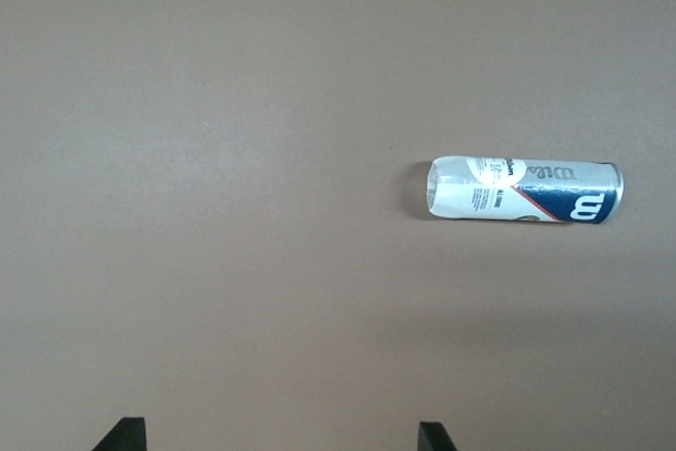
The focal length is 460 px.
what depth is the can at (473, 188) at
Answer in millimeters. I'd estimate 537 millimeters.
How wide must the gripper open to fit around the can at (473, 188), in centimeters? Roughly 7.2 centimeters.
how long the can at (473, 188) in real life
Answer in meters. Best guess, 0.221 meters.
